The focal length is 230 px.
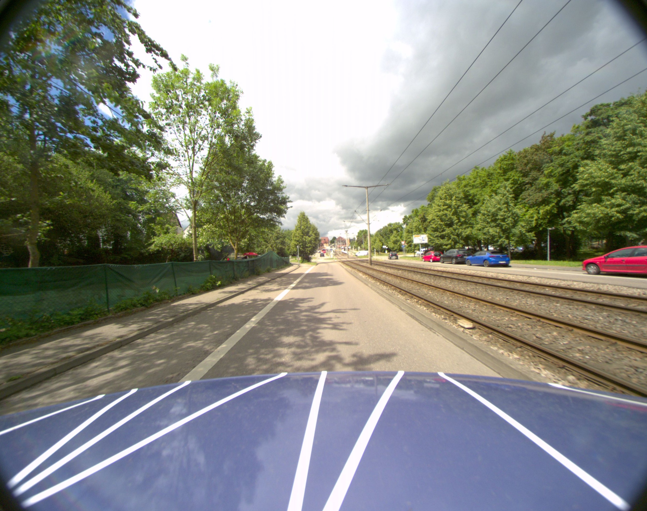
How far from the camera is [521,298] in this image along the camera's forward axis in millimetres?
7758

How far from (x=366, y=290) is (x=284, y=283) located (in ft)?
18.8

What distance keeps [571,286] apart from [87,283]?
15622 millimetres

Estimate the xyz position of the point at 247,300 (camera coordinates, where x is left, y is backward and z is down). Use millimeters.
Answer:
(3086, -9099, 1705)

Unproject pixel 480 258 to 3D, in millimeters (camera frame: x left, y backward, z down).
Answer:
(-13713, -19969, 64)

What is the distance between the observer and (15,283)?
166 inches

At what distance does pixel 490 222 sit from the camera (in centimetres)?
2317

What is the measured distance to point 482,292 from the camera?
9.11 m

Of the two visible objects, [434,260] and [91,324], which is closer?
[91,324]

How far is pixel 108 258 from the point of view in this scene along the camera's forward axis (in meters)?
23.6

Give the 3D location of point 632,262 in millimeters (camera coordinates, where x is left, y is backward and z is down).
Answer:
(-13627, -10074, 187)

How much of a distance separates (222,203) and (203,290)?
28.9 ft

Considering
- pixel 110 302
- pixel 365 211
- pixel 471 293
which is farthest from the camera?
pixel 365 211

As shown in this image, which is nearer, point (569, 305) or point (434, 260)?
point (569, 305)

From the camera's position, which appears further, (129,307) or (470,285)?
(470,285)

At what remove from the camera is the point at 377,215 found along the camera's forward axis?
2942 cm

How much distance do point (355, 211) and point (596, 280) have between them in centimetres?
2195

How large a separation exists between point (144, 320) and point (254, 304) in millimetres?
3138

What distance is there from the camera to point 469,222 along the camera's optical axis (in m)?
36.5

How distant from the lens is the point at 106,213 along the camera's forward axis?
16359 millimetres

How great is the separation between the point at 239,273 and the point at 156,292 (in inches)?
277

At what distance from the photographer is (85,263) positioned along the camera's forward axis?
73.3 ft

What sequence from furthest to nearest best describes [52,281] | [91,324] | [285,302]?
[285,302]
[91,324]
[52,281]
